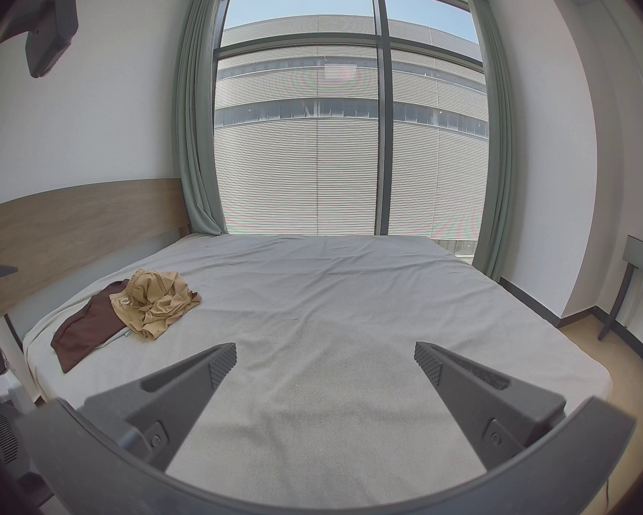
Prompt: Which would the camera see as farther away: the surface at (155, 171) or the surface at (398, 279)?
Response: The surface at (155, 171).

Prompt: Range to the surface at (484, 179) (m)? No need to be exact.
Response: Roughly 1.28 m.

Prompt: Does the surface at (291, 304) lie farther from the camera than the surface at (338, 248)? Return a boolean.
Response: False

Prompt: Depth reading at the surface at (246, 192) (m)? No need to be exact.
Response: Roughly 1.46 m.

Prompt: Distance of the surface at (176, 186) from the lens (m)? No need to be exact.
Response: Roughly 1.25 m.

